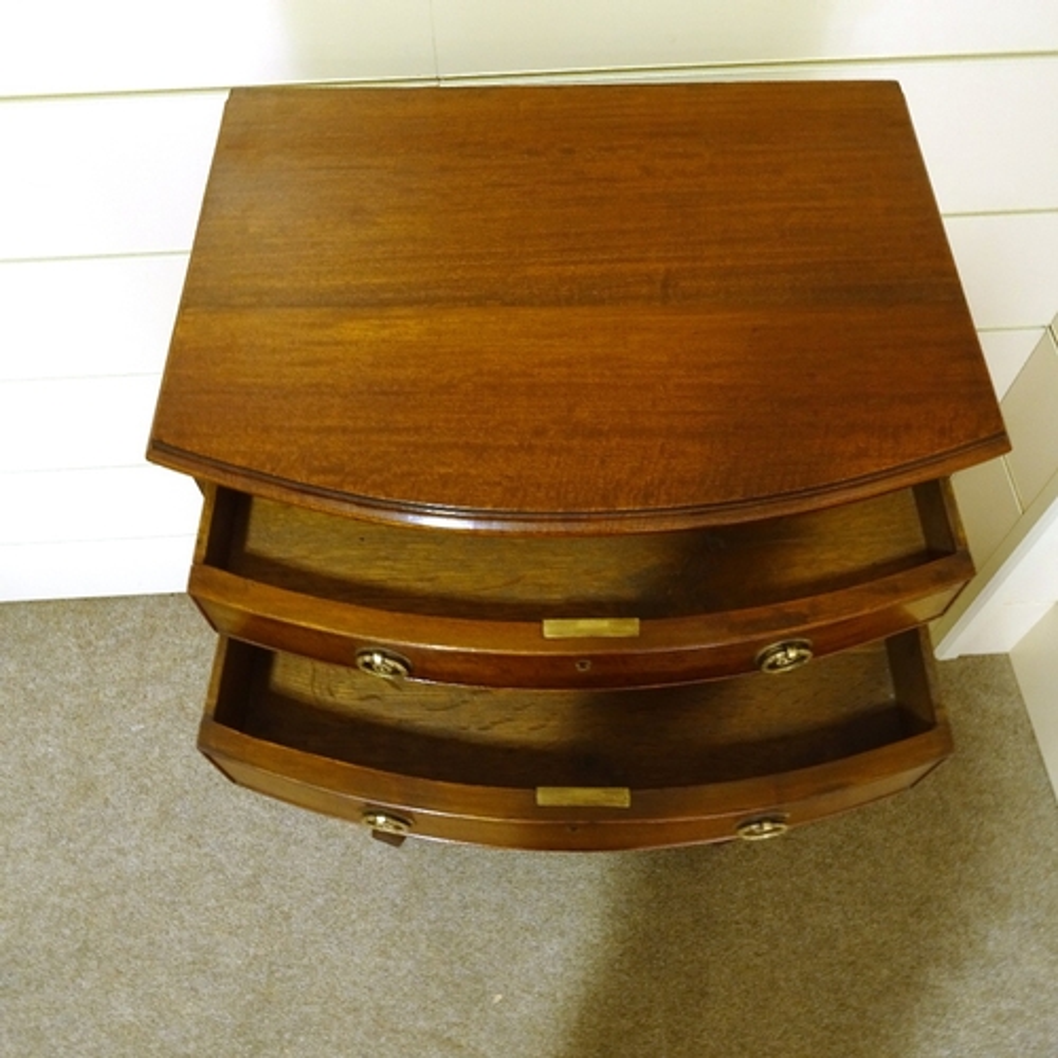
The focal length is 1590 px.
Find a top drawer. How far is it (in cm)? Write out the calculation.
Pixel: (578, 589)
Edge pixels: (197, 595), (972, 570)
Span in pixels = sqrt((972 - 197)^2 + (595 - 570)^2) = 775 px
Real span ≈ 58.9 cm
Distance from the camera = focal length * real span / span in pixels = 1590 * 58.9 / 775 = 120.8 cm
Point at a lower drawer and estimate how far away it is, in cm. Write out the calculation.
Pixel: (580, 752)
Edge pixels: (199, 745), (949, 745)
Span in pixels = 949 - 199 = 750 px
Real span ≈ 61.4 cm
Distance from the camera = focal length * real span / span in pixels = 1590 * 61.4 / 750 = 130.2 cm
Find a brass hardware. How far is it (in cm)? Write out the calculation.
Pixel: (591, 627)
Edge pixels: (544, 629), (637, 627)
Span in pixels = sqrt((637 - 544)^2 + (629 - 627)^2) = 93 px
Real span ≈ 6.6 cm
Distance from the camera = focal length * real span / span in pixels = 1590 * 6.6 / 93 = 112.8 cm
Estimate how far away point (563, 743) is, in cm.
131.7
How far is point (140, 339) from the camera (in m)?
1.574
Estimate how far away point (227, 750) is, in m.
1.245
